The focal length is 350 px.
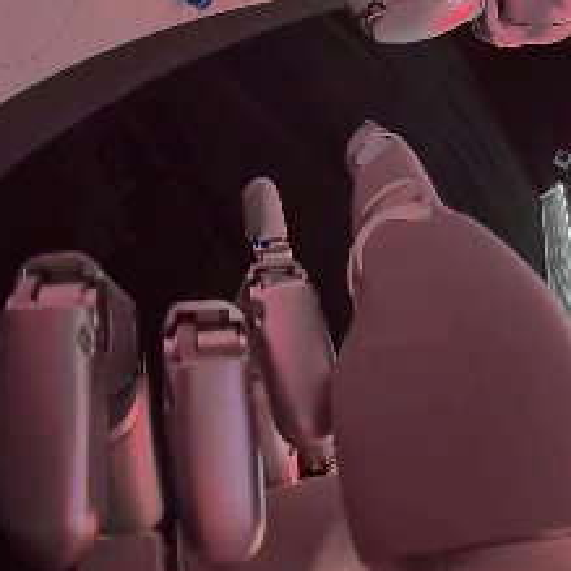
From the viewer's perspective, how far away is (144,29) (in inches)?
10.09

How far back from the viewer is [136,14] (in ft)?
0.763

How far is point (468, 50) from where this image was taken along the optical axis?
89.09 inches

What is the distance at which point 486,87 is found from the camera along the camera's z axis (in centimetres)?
236.7

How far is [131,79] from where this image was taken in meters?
0.308

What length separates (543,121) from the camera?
2293 mm

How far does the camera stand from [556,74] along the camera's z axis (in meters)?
2.024

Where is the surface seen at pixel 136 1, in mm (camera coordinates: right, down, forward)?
(-118, -165, 221)

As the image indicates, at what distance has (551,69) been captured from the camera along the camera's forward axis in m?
2.020

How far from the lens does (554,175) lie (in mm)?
2504
